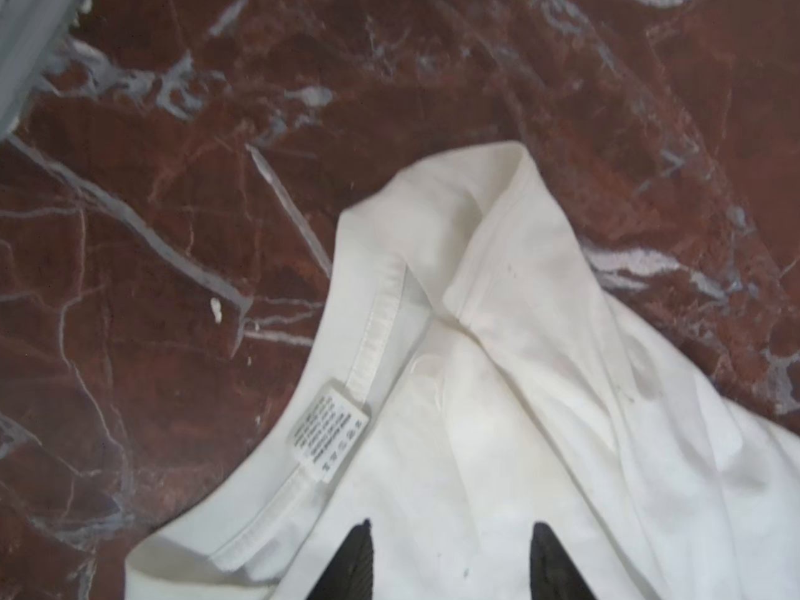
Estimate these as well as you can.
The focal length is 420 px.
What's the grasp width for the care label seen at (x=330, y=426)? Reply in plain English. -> Something like 2.4 centimetres.
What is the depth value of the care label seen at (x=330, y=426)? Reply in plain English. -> Somewhere near 17.5 centimetres.
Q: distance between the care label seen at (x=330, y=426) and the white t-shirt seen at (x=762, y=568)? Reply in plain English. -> Around 20.6 centimetres, point to point.
